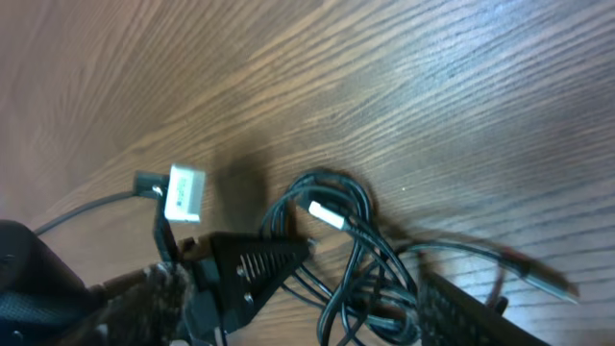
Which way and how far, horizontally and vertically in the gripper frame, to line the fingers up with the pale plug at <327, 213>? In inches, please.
right by 0.6 / down by 2.3
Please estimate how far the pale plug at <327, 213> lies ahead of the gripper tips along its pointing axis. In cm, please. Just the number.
13.4
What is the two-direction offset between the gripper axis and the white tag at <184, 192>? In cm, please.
left by 8.3 / down by 3.2
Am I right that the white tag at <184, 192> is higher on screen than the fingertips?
yes
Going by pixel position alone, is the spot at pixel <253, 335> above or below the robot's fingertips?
below
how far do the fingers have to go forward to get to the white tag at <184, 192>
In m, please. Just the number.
0.117
